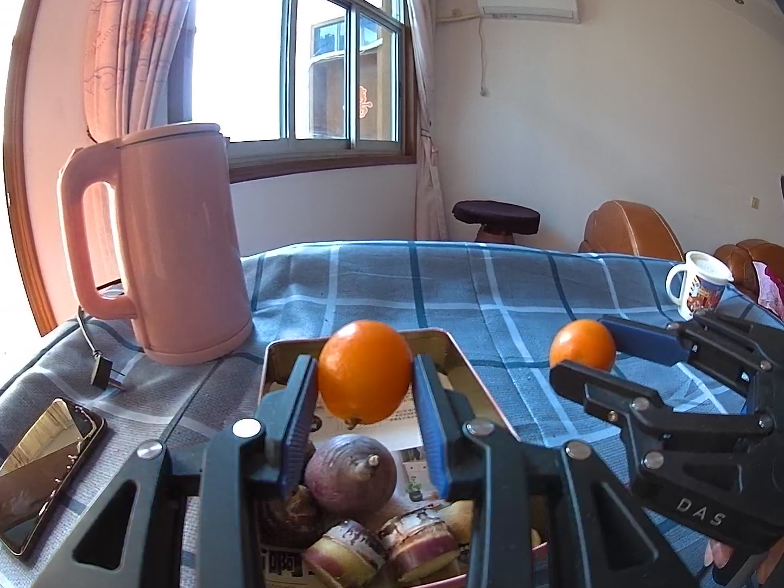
Side to side, the width of the orange at pixel x=366, y=364 is about 3.5 cm.
Relative to the camera, the pink kettle at pixel x=184, y=299 sits at a depth of 28.5 cm.
The distance from the camera to the orange at pixel x=366, y=364 is 11.2 cm.
